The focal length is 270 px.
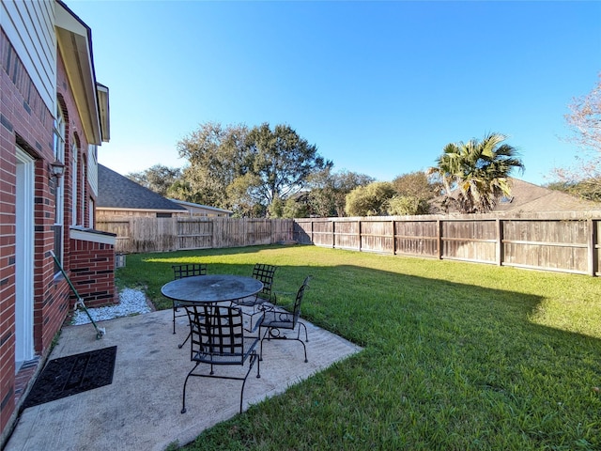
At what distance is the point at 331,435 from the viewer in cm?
191

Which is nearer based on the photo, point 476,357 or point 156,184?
point 476,357

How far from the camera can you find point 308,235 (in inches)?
676

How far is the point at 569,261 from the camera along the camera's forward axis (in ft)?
24.0

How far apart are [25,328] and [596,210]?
11.1 meters

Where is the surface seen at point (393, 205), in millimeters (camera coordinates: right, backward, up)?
(6019, -17391, 1301)

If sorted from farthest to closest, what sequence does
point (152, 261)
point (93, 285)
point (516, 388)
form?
point (152, 261) > point (93, 285) > point (516, 388)

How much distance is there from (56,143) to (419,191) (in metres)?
25.7

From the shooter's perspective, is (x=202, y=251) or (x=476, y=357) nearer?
(x=476, y=357)

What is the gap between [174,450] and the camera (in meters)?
1.76

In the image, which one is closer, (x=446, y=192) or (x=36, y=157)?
(x=36, y=157)

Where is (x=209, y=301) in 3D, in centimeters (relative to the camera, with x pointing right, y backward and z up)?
(-94, -279, -78)

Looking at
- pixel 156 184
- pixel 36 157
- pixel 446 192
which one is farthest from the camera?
pixel 156 184

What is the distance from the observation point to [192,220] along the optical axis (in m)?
14.8

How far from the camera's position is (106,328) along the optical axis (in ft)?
12.7

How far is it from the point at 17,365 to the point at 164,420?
5.99 feet

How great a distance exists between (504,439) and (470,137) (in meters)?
11.5

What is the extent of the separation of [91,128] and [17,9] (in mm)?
5950

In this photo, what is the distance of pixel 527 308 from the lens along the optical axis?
15.5 ft

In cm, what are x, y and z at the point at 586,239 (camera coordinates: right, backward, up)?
(740, -698, -35)

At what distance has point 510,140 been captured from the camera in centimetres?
1004

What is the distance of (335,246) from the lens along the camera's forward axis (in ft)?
49.4

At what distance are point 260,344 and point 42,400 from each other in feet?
6.34
